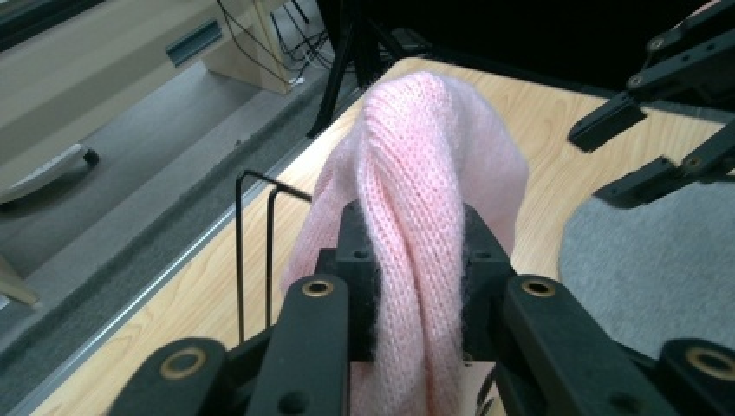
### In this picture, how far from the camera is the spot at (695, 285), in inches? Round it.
12in

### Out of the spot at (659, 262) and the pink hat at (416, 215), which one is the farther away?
The spot at (659, 262)

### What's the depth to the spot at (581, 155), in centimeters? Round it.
40cm

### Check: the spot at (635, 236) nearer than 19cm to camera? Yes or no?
No

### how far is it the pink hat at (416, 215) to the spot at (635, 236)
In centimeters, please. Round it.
33cm

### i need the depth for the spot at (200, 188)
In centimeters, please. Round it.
134cm

